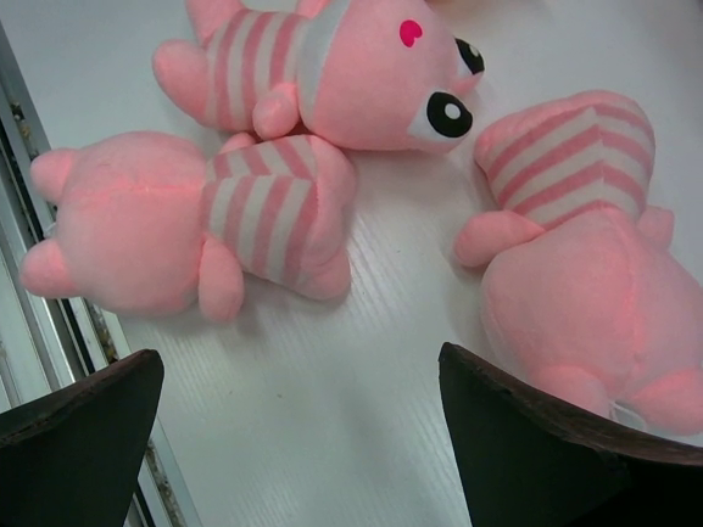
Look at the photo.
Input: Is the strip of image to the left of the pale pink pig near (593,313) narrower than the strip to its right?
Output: No.
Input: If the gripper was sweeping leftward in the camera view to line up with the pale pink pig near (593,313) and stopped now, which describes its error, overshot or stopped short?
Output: Overshot.
